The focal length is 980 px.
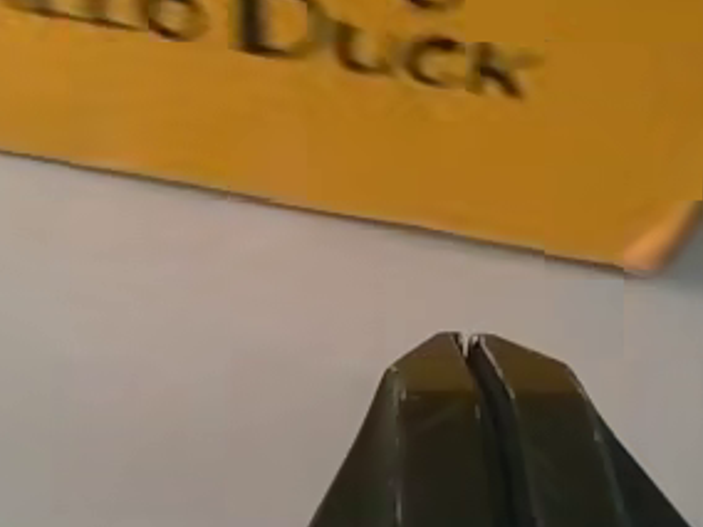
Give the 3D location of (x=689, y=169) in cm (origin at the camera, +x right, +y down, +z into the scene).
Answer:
(5.4, -1.5, 15.5)

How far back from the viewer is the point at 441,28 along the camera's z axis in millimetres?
145

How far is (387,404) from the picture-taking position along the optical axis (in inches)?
3.21

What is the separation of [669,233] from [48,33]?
0.11 metres

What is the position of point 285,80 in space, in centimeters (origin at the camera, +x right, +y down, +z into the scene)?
(-1.0, -2.9, 15.6)

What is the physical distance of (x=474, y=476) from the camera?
0.07m

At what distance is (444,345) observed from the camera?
0.09 metres

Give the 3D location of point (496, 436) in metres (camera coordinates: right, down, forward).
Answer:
(0.011, 0.013, 0.074)

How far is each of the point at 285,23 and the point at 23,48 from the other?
0.04 metres

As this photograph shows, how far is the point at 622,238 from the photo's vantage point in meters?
0.17

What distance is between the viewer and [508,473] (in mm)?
70

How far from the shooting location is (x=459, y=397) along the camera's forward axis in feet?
0.26

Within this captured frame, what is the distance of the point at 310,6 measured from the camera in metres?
0.15

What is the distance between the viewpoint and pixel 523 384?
81 millimetres
